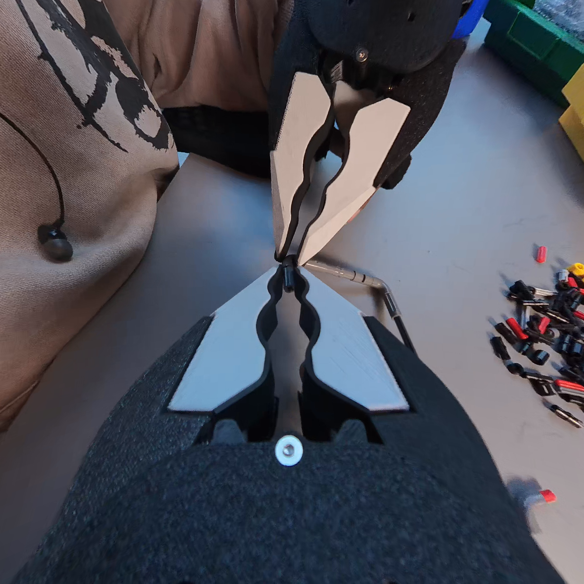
Q: Find the depth of the spot at (347, 202). I need it in cm. No need to be exact.
A: Approximately 14 cm
Q: Distance, the spot at (342, 9) to the spot at (397, 117)? I need it in cm. No need to be exact.
A: Approximately 6 cm
Q: Can you measure the spot at (347, 202) to the spot at (364, 88)? I need it in cm. No need to be exact.
A: Approximately 7 cm
Q: Distance of the spot at (397, 117) from the lens? I need it in cm. No need to be exact.
A: Approximately 13 cm
